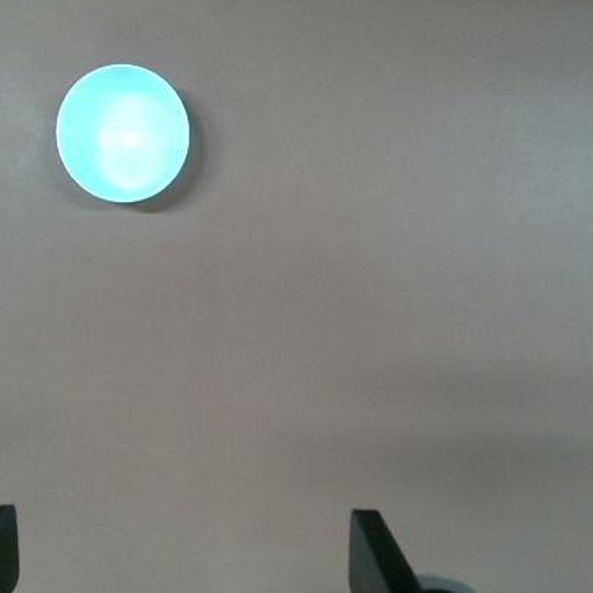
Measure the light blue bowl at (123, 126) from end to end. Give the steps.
Physical span: about 12.0 cm
Opposite edges: (74, 85), (170, 181)
Span in the image = sqrt((170 - 74)^2 + (181 - 85)^2) = 136 px
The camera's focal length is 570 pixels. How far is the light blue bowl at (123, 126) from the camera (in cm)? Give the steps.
Depth = focal length * physical span / span in the image = 570 * 12.0 / 136 = 50.3 cm
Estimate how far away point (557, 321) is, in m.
0.561
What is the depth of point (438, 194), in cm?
54.6
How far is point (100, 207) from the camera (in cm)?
55.7
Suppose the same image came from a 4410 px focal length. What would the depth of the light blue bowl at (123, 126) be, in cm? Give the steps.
Depth = focal length * physical span / span in the image = 4410 * 12.0 / 136 = 389.1 cm
